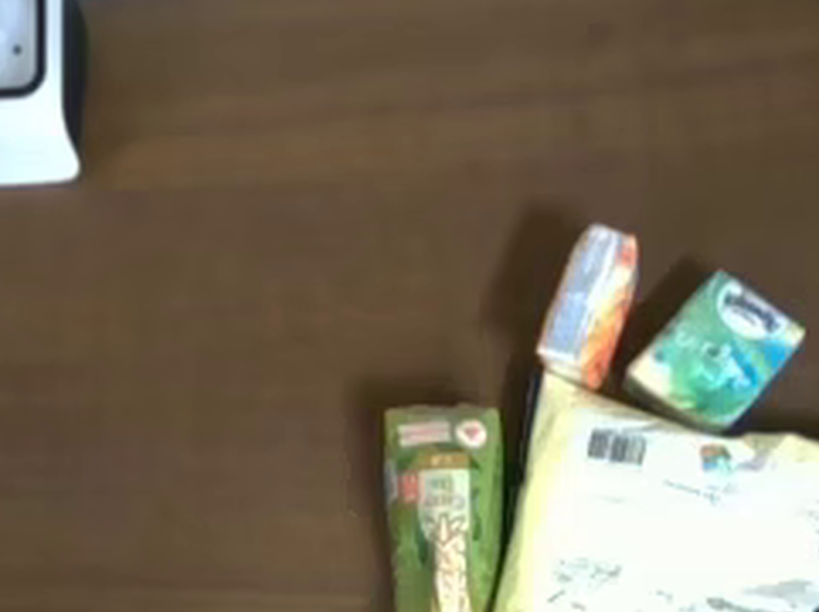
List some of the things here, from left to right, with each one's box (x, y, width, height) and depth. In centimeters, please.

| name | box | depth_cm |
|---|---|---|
| small orange white box | [537, 224, 102, 167] | 53.5 |
| small teal box | [625, 272, 180, 156] | 54.1 |

